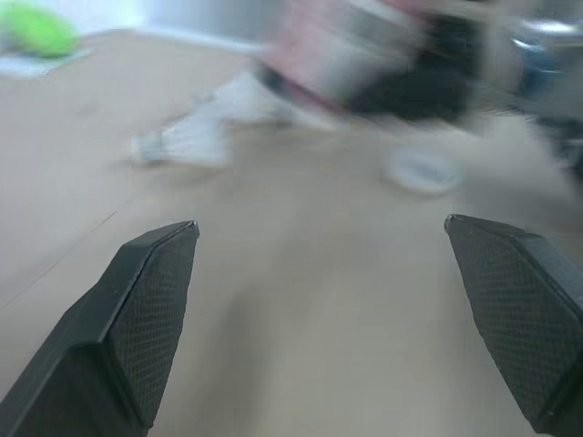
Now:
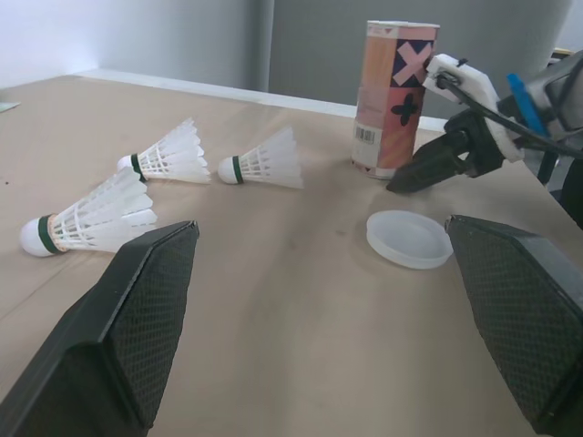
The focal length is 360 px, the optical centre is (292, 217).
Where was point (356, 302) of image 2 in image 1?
[384, 210]
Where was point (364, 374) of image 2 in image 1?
[388, 251]
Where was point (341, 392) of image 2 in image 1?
[372, 259]
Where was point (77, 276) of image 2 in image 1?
[177, 180]
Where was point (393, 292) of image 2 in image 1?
[412, 206]
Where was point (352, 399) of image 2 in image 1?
[380, 263]
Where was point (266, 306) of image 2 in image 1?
[317, 207]
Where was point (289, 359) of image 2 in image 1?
[335, 238]
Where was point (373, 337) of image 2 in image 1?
[396, 231]
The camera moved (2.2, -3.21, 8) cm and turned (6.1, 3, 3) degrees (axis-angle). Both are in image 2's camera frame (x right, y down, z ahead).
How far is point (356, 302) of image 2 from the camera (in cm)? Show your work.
Match in image 1: (384, 210)
Lens distortion: small
With the camera's turn undone = (384, 210) rotated by (-6.1, -3, -3) degrees = (365, 244)
Parallax in y = 244 - 302 = -58 px
Pixels from centre = 244 - 217 = 27 px
Depth = (focal length · move down - pixels from centre · move ahead) / parallax = (360 · (-3.21) - 27 · 8) / (-58) = (-1155.6 - 216) / (-58) = -1371.6 / (-58) = 23.6 cm
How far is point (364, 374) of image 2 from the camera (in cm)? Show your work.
Match in image 1: (388, 251)
Lens distortion: small
With the camera's turn undone = (388, 251) rotated by (-6.1, -3, -3) degrees = (372, 285)
Parallax in y = 285 - 374 = -89 px
Pixels from centre = 285 - 217 = 68 px
Depth = (focal length · move down - pixels from centre · move ahead) / parallax = (360 · (-3.21) - 68 · 8) / (-89) = (-1155.6 - 544) / (-89) = -1699.6 / (-89) = 19.1 cm
